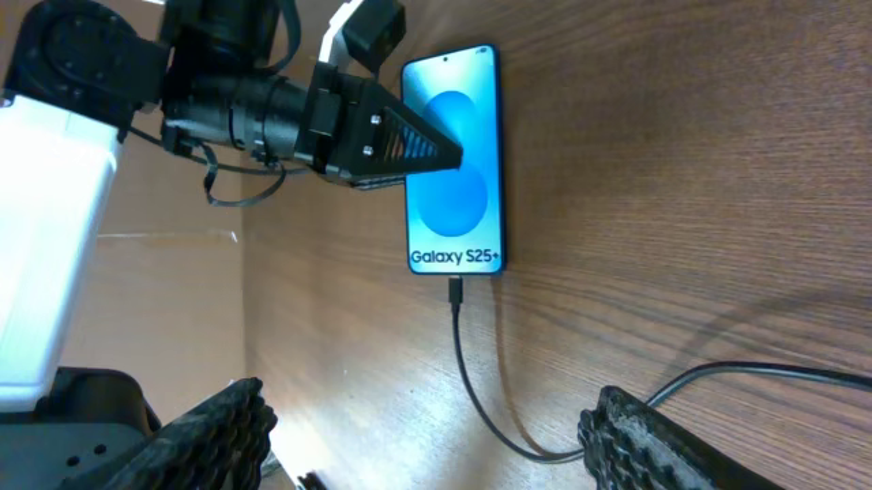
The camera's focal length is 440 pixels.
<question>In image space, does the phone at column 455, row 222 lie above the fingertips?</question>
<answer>Yep</answer>
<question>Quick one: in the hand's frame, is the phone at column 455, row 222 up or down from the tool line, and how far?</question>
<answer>Down 4.8 centimetres</answer>
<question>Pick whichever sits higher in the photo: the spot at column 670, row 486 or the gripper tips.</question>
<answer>The gripper tips</answer>
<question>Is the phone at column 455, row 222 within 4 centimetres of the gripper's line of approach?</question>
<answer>Nope</answer>
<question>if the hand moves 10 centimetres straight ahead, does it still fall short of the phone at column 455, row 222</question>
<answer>Yep</answer>
